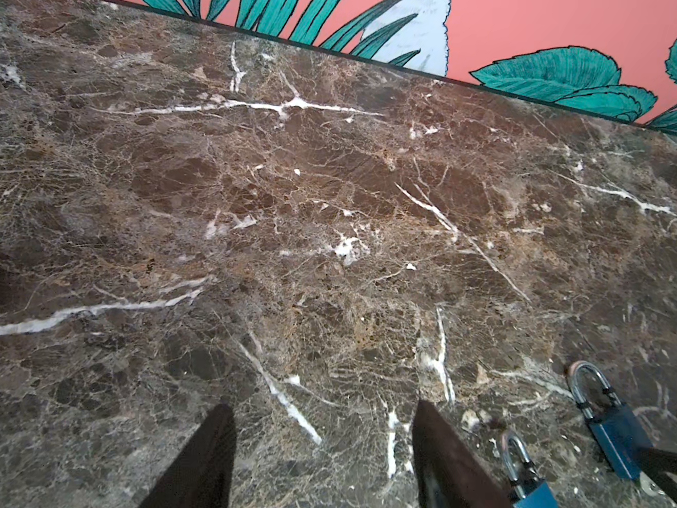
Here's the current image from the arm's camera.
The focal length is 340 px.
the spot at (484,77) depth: 50.5 cm
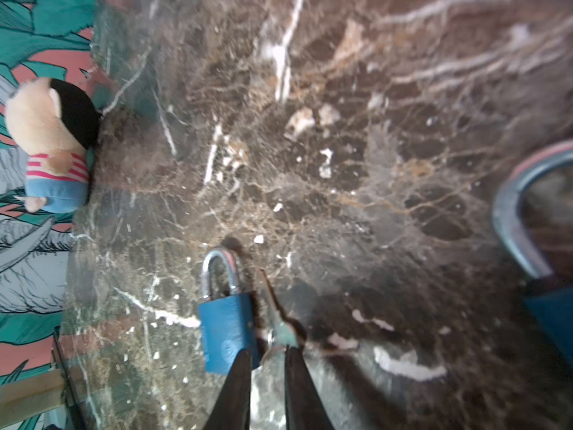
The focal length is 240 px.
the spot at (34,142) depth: 29.2 cm
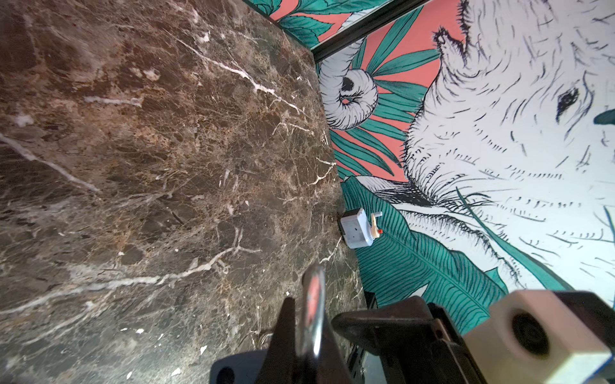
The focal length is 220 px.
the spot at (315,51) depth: 65.4 cm
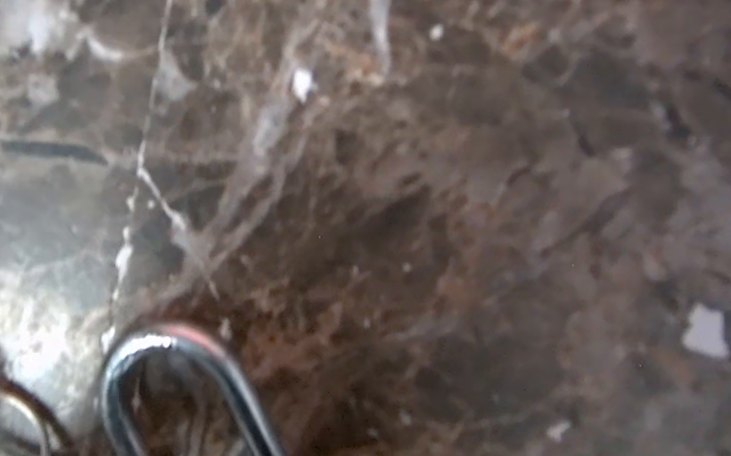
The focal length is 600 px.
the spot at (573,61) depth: 9.2 cm
